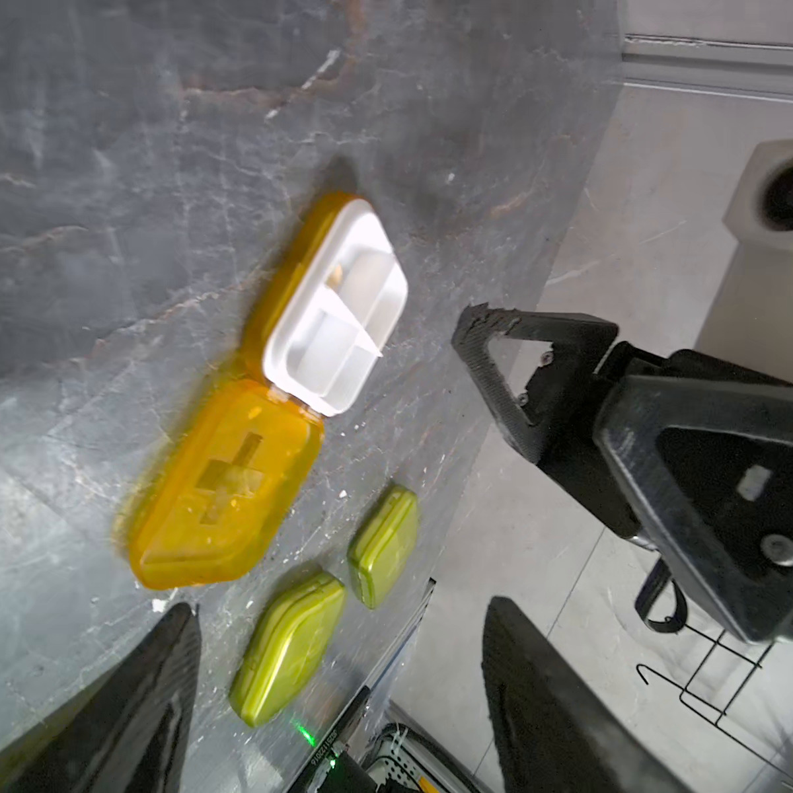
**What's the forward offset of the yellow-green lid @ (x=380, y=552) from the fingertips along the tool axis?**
0.166 m from the fingertips.

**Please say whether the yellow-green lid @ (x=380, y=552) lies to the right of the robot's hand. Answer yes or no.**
yes

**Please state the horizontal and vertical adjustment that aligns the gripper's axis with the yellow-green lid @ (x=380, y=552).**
It's 0.027 m right and 0.155 m down.

